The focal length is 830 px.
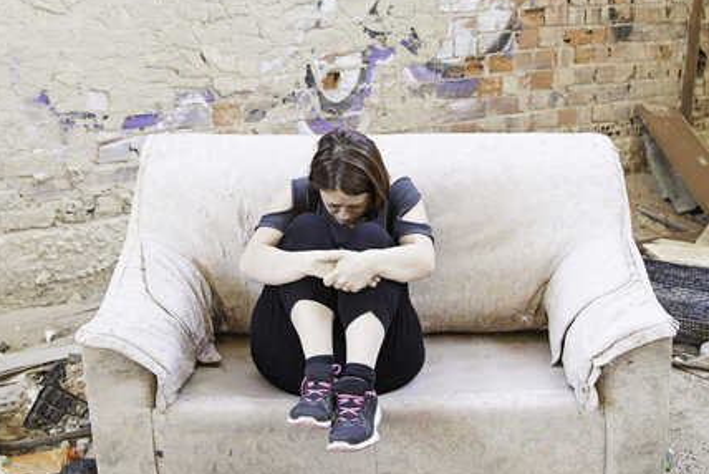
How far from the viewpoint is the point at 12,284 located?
3.87 metres

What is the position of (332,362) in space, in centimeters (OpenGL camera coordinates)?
(-7, -37, -244)

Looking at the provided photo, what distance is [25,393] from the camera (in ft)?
10.8

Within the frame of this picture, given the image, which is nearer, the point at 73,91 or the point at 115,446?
the point at 115,446

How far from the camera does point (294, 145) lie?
10.0 ft

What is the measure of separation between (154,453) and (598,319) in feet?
4.59

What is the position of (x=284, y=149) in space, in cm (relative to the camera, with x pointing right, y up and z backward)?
(-26, 32, -304)

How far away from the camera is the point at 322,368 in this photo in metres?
2.39

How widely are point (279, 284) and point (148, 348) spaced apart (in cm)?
43

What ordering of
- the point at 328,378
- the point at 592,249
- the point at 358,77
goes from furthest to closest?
the point at 358,77, the point at 592,249, the point at 328,378

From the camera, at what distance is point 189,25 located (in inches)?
157

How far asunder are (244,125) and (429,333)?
1785mm

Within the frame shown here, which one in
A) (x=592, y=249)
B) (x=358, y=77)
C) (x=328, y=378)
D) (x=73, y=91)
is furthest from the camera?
(x=358, y=77)

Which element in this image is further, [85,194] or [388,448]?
[85,194]

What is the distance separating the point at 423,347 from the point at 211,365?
712 millimetres

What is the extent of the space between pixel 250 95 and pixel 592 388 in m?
2.46

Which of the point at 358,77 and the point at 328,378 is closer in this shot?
the point at 328,378

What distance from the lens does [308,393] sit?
7.66 feet

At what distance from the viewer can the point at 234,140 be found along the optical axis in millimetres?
3095

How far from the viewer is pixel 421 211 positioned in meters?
2.75

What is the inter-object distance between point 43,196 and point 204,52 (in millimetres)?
1034

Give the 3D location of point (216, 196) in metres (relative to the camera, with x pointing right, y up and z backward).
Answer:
(-0.50, 0.15, -2.96)

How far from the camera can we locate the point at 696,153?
18.0 feet
